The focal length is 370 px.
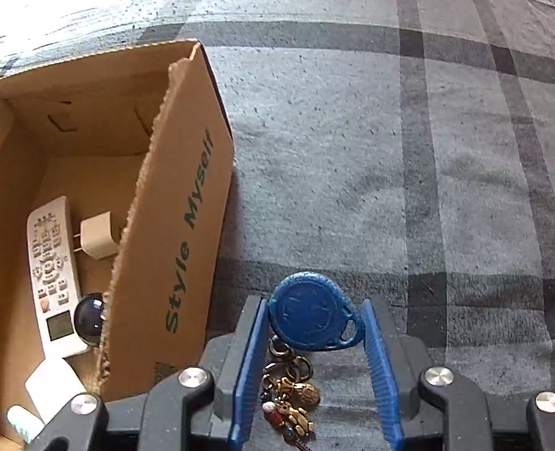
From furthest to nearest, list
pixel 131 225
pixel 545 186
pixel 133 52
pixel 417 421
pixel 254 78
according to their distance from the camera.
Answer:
1. pixel 254 78
2. pixel 545 186
3. pixel 133 52
4. pixel 131 225
5. pixel 417 421

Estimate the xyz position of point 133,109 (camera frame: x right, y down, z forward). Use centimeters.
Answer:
(-11.3, -8.8, 26.6)

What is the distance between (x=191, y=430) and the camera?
2.63 inches

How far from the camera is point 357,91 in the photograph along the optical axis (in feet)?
1.103

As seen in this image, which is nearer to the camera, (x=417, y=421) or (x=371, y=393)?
(x=417, y=421)

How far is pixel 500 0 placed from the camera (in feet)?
1.335

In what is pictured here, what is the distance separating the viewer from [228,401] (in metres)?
0.072

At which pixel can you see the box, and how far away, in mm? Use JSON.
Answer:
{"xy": [178, 214], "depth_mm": 199}

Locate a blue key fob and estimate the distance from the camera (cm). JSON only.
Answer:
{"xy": [314, 317], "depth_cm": 11.7}

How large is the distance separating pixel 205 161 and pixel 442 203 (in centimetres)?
18.2

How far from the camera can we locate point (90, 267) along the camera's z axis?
27.6cm

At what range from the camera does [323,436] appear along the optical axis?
0.212 m

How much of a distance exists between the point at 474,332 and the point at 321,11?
1.292 ft

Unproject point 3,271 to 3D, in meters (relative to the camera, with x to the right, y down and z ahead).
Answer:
(-0.257, 0.045, 0.277)

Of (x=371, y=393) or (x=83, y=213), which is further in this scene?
(x=83, y=213)

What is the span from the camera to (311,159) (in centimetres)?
30.4

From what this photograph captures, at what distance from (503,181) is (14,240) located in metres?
0.450

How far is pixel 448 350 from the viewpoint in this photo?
22.3cm

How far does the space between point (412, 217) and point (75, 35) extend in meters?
0.535
